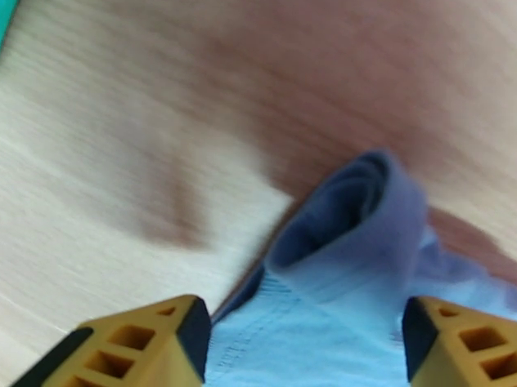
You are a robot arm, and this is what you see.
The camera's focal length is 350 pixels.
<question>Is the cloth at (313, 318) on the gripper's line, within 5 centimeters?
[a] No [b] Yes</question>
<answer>b</answer>
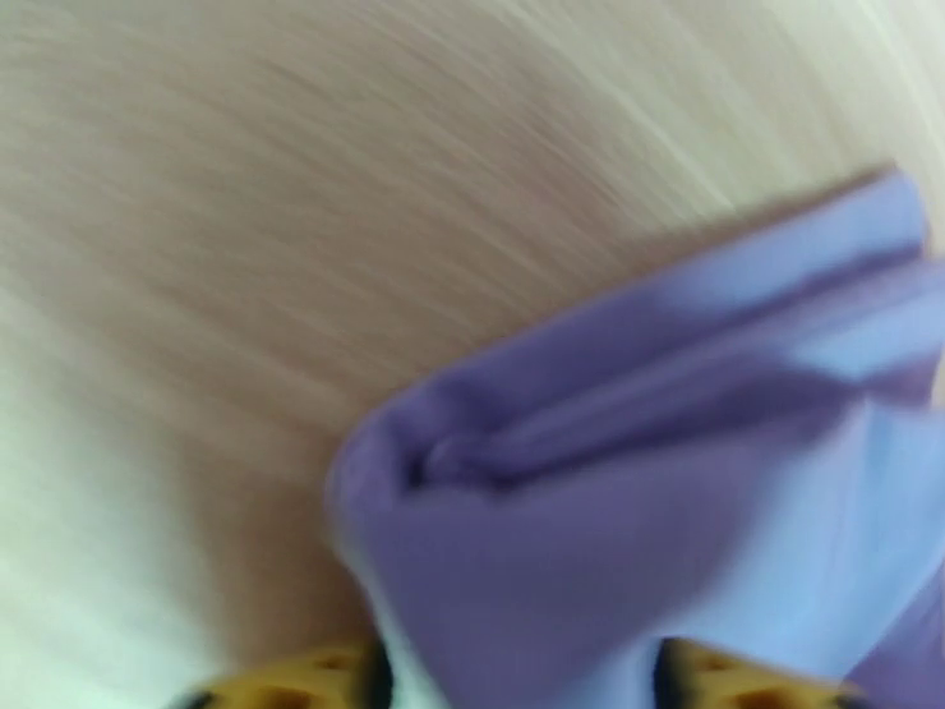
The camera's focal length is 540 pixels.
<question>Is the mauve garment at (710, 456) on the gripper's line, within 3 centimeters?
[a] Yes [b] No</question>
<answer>b</answer>
